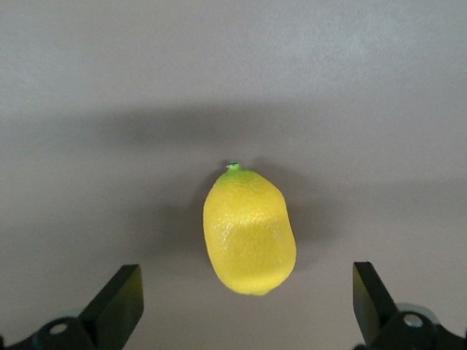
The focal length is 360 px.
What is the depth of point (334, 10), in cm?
25.1
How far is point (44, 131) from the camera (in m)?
0.266
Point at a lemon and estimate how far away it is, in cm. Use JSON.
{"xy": [248, 231], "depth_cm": 22.0}
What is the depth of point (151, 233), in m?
0.279
